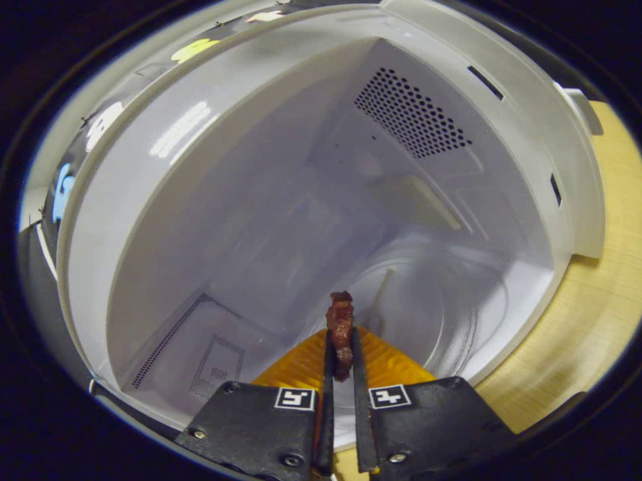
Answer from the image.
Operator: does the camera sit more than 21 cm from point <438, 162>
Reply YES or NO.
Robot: NO
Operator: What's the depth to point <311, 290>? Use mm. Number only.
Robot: 321
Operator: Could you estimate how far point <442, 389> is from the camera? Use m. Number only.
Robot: 0.054
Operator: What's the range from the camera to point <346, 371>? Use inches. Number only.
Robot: 3.9
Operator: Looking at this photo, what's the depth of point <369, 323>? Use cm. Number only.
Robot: 21.4
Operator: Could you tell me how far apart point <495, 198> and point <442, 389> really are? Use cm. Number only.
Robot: 11.0
